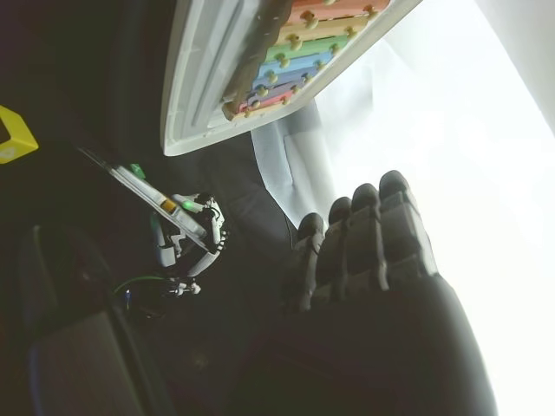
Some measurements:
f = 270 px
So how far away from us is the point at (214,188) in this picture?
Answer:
Around 0.796 metres.
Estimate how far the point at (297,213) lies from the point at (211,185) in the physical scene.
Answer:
Around 0.301 metres.
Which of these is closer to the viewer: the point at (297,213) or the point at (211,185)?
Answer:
The point at (297,213).
